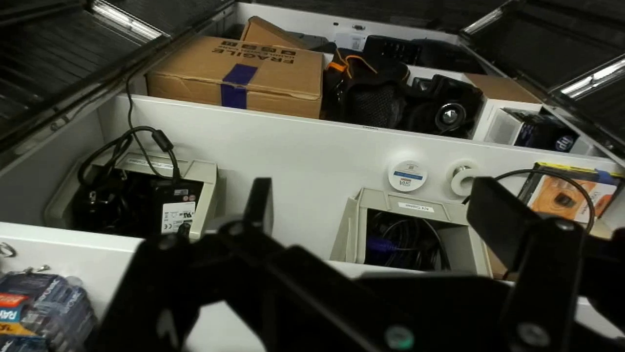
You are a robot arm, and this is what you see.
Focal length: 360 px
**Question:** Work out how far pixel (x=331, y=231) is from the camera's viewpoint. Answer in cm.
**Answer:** ~69.5 cm

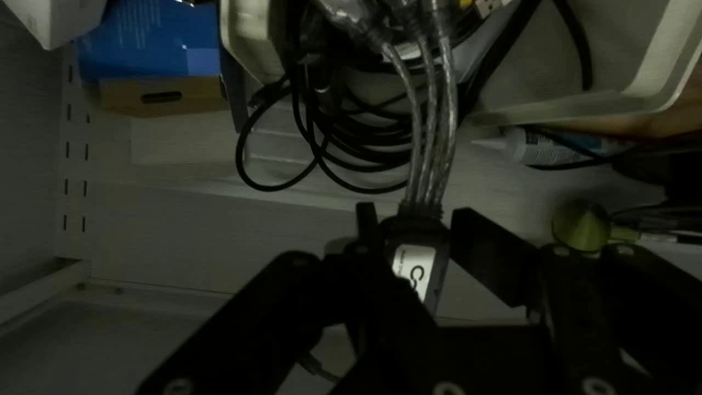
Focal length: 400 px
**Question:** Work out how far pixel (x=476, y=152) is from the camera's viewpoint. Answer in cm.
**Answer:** ~45.1 cm

